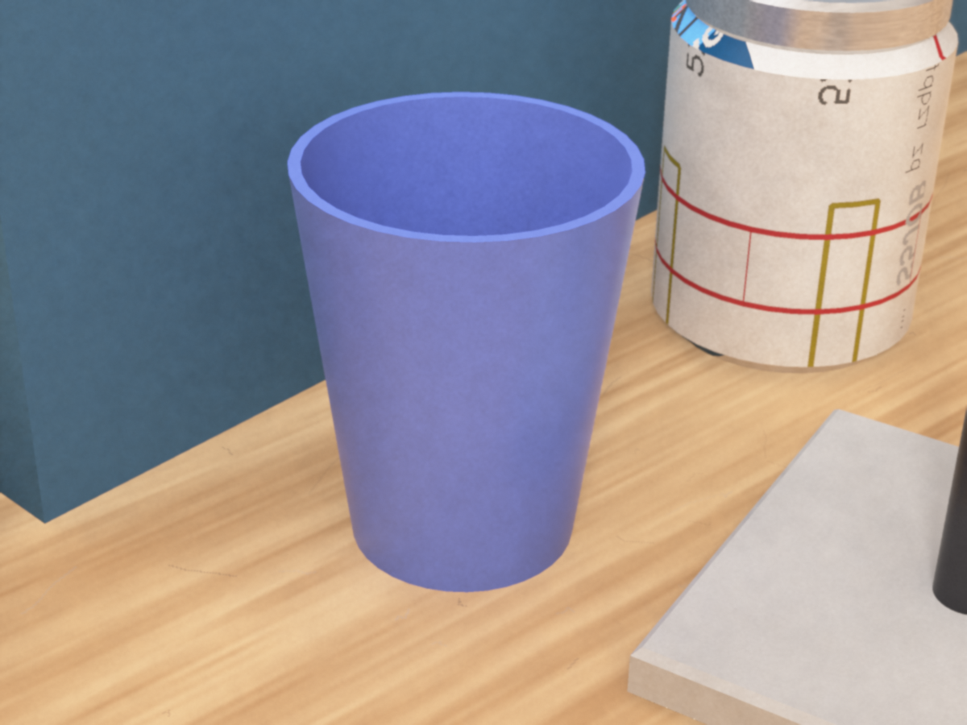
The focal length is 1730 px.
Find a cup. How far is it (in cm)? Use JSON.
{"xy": [464, 321], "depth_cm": 38.6}
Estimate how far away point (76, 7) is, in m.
0.408
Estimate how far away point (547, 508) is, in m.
0.432
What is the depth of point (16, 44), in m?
0.399
